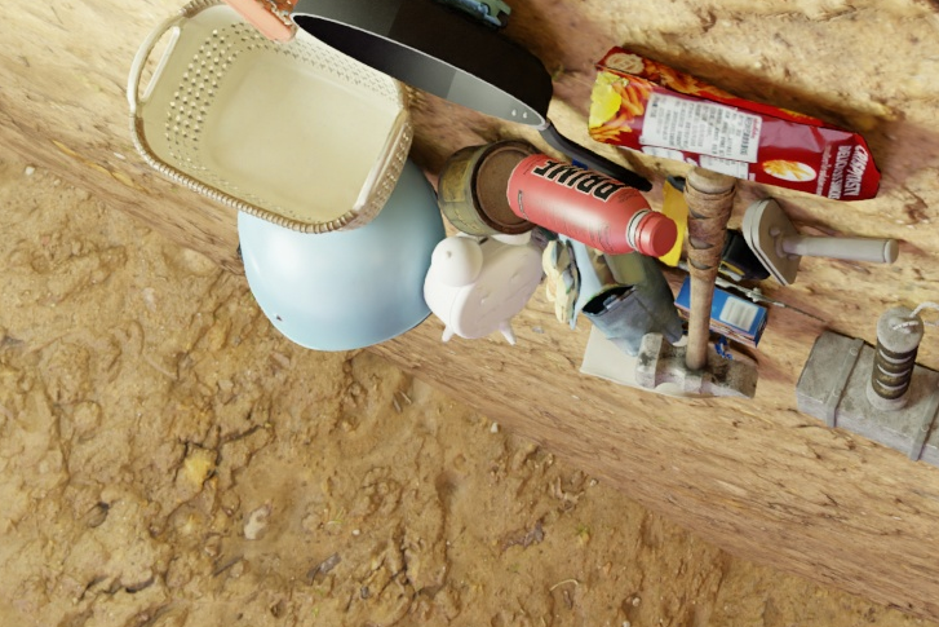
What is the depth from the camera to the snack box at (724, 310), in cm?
122.9
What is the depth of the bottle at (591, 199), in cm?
103.9
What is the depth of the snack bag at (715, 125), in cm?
83.6
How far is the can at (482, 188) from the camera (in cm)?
113.3
